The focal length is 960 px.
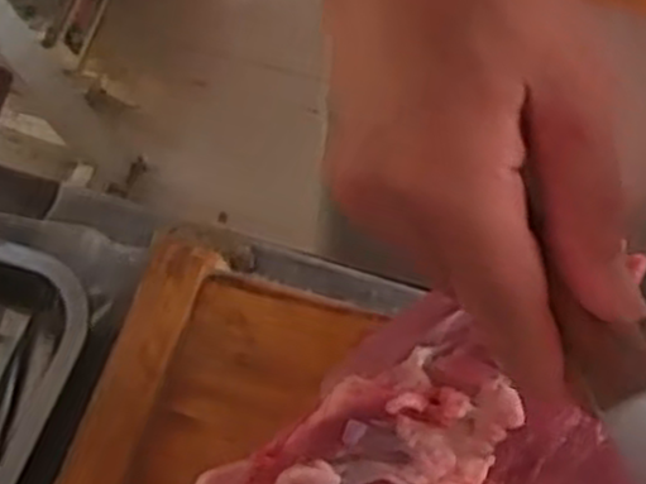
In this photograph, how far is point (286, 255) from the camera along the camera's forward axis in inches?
21.40

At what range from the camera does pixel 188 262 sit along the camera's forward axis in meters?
0.494

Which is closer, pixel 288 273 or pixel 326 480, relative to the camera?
pixel 326 480

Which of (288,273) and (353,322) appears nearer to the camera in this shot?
(353,322)

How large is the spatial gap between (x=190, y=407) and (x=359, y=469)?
0.121 metres

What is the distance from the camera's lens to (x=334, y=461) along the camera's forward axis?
14.90 inches

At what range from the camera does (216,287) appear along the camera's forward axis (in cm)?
49.0

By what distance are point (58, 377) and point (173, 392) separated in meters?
0.064

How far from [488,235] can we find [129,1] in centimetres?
161.2

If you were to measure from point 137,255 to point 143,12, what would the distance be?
4.391 feet

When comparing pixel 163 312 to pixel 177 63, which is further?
pixel 177 63

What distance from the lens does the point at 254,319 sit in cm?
48.4

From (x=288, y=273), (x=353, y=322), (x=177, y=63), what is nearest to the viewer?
(x=353, y=322)

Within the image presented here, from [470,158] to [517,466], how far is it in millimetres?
173

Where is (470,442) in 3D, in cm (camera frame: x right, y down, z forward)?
(5.7, 7.7, 36.5)

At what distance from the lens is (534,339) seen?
256 mm

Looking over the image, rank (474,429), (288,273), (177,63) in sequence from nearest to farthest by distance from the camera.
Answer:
1. (474,429)
2. (288,273)
3. (177,63)

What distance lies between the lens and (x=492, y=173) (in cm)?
24.2

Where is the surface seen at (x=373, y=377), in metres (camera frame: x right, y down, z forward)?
(0.021, 0.053, 0.382)

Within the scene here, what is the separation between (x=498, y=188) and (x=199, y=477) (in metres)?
0.266

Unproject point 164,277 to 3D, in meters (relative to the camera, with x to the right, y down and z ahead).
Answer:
(-0.077, 0.017, 0.493)

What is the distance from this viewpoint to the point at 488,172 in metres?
0.242

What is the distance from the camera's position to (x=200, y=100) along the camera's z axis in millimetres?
1964
